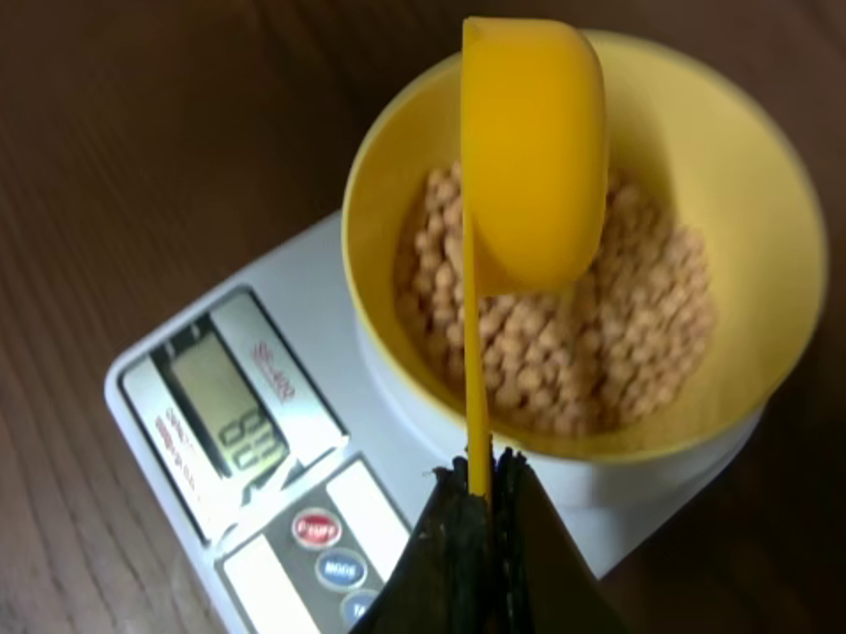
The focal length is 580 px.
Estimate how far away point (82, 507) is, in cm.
19.4
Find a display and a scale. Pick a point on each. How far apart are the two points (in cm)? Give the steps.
Display: pixel (244, 437), depth ≈ 18.5 cm
Scale: pixel (288, 449), depth ≈ 18.3 cm
Offset across the image ≈ 1.6 cm
Depth offset = 18.5 - 18.3 = 0.2 cm
Distance = √(offset across the image² + depth offset²) = √(1.6² + 0.2²) = 1.6 cm
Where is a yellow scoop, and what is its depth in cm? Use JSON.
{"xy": [536, 147], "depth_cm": 10.9}
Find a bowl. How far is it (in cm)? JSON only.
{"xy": [696, 140], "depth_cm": 16.4}
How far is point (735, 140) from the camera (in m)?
0.16
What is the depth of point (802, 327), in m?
0.13
